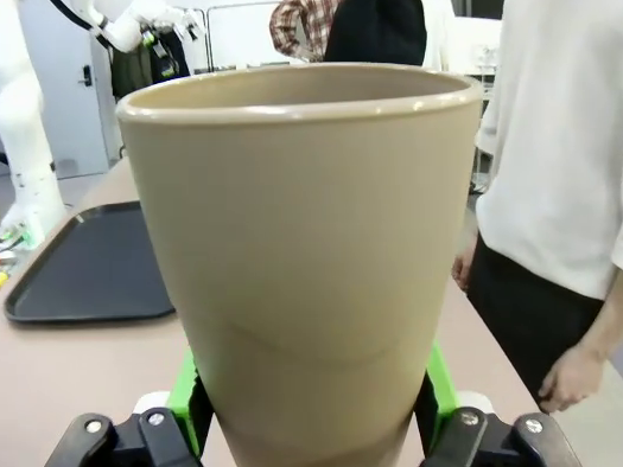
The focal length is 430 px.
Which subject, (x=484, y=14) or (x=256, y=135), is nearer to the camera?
(x=256, y=135)

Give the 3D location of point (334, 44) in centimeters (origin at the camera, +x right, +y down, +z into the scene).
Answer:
(9.9, -81.5, 172.9)

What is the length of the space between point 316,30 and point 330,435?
2273 mm

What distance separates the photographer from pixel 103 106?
365.8 cm

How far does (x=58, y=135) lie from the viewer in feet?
11.95

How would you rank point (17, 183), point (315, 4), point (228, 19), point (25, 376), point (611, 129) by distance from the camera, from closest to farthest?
point (25, 376) → point (611, 129) → point (17, 183) → point (315, 4) → point (228, 19)

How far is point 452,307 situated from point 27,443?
1.382 feet

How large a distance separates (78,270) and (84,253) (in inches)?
2.17

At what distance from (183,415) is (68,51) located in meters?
4.29

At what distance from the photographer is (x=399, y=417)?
0.11 metres

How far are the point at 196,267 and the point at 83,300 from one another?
46.3 cm

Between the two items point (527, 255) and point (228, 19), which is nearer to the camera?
point (527, 255)

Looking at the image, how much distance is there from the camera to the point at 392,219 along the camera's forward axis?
68mm

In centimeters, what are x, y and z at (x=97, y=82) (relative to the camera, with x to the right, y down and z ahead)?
(-200.0, -142.3, 351.6)

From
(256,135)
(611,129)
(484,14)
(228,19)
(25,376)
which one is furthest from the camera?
(484,14)

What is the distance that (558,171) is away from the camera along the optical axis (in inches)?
20.05

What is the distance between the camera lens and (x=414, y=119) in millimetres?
60

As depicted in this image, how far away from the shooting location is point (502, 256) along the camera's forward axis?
0.63 m

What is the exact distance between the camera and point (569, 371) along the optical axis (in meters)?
0.50

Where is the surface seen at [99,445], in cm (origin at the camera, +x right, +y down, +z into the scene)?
(-5.0, 5.0, 8.4)

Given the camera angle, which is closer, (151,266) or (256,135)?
(256,135)

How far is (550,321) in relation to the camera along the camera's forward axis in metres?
0.55
